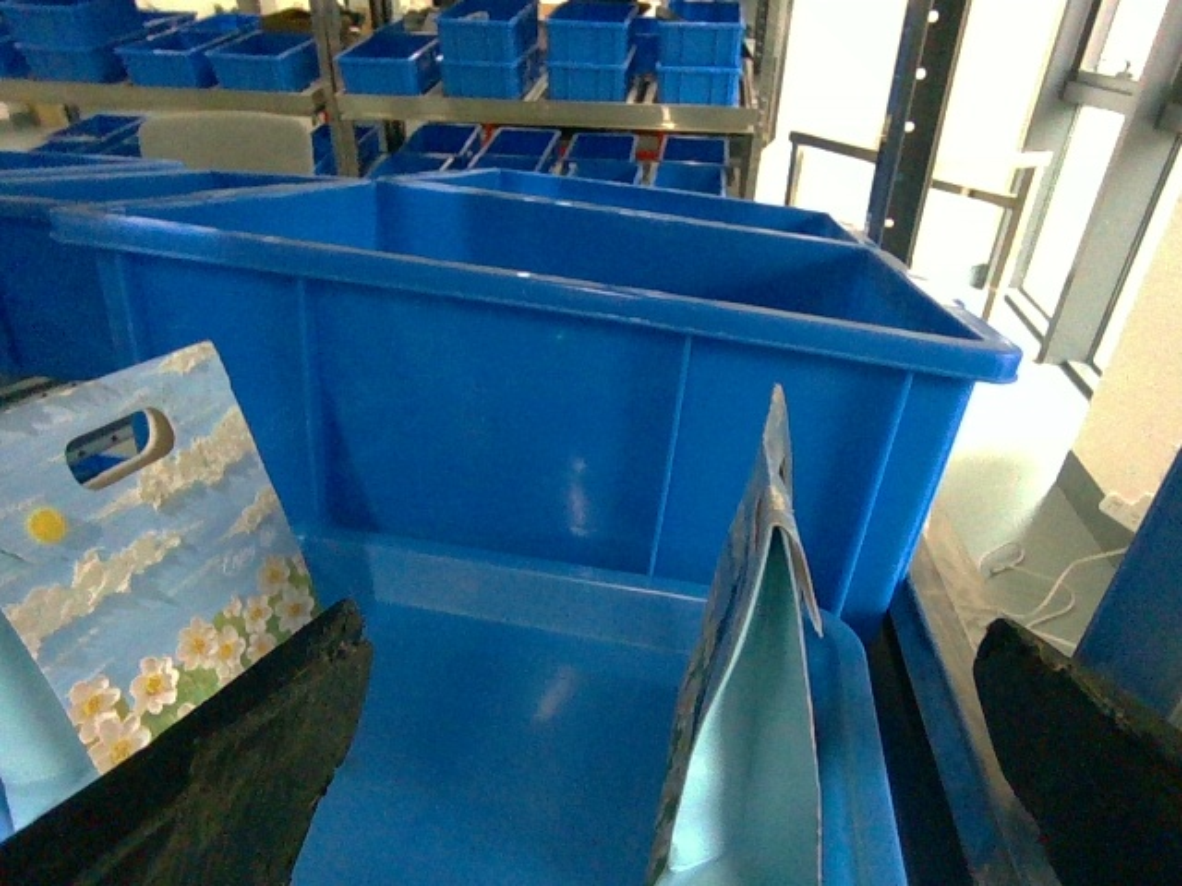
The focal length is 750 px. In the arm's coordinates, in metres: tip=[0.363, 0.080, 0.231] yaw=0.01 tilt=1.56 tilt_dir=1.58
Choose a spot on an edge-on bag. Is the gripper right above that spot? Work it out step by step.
Edge-on bag: pixel (758, 702)
Spot straight below the gripper: below the picture
Error right in the picture: about 0.032 m
Error up in the picture: about 0.070 m
Picture right, in the arm's axes = (cos(yaw), sin(yaw)) = (cos(0.01), sin(0.01)) = (1.000, 0.010)
Picture up, in the arm's axes = (-sin(yaw), cos(yaw)) = (-0.010, 1.000)
Move = error right * picture right + error up * picture up = 0.032 * (1.000, 0.010) + 0.070 * (-0.010, 1.000) = (0.031, 0.070) m
Target = tip + move = (0.363, 0.080) + (0.031, 0.070) = (0.394, 0.150) m
Distance to move = sqrt(0.031^2 + 0.070^2) = 0.077 m
Lined up (within 0.02 m)? 0.077 >= 0.02, so no
